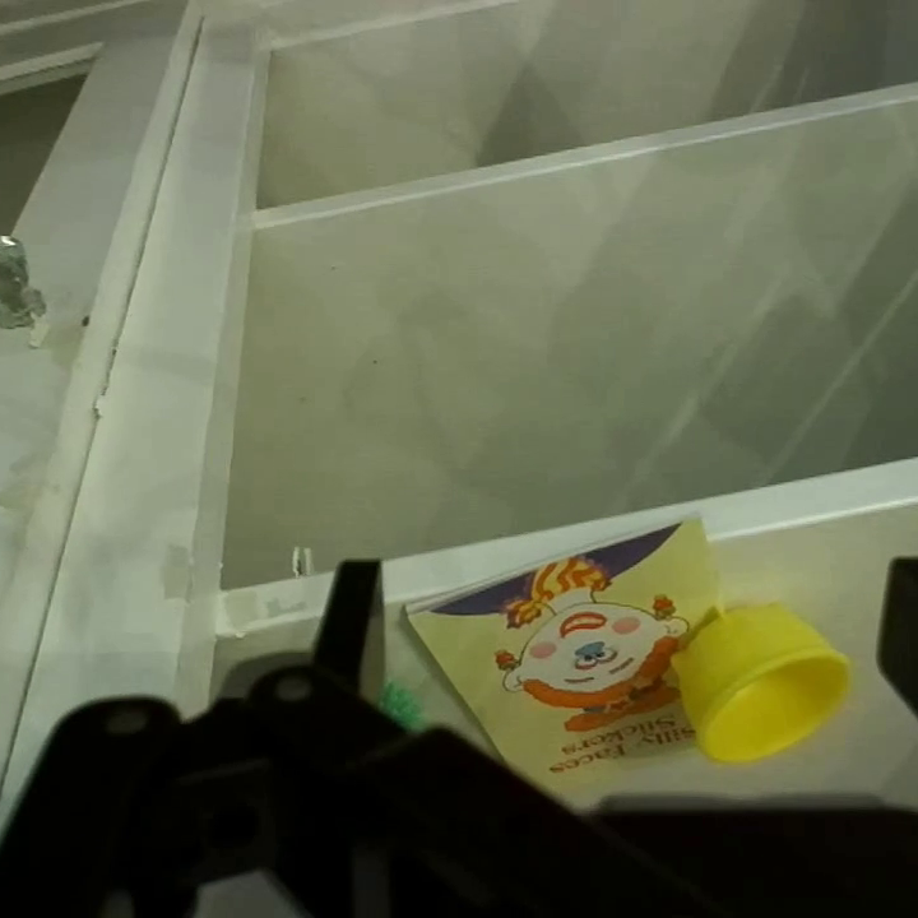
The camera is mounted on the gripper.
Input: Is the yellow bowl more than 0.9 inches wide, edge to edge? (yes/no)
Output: yes
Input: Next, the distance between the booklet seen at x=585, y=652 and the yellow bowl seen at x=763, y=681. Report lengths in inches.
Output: 2.5 inches
